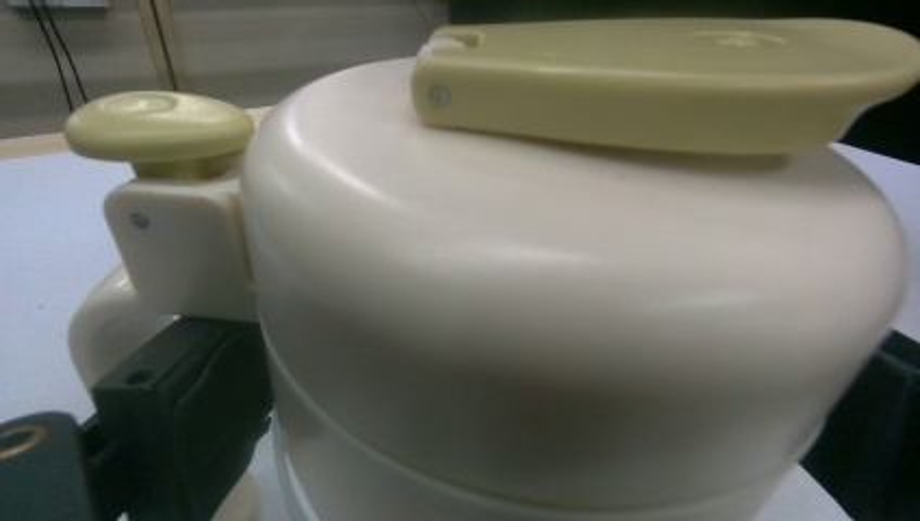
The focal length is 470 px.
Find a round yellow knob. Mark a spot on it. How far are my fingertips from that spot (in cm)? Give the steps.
Where the fingertips would meet: pixel (500, 292), depth ≈ 11.4 cm
Round yellow knob: pixel (159, 122), depth ≈ 5.4 cm
Forward = object depth - fingertip depth = 5.4 - 11.4 = -6.0 cm
Right of the fingertips ≈ -4.4 cm
Down from the fingertips ≈ -2.3 cm
Distance = √(forward² + right² + down²) = √((-6.0)² + (-4.4)² + (-2.3)²) = 7.8 cm
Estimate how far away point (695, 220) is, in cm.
4.5
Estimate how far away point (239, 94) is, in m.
1.335
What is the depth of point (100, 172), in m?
0.276
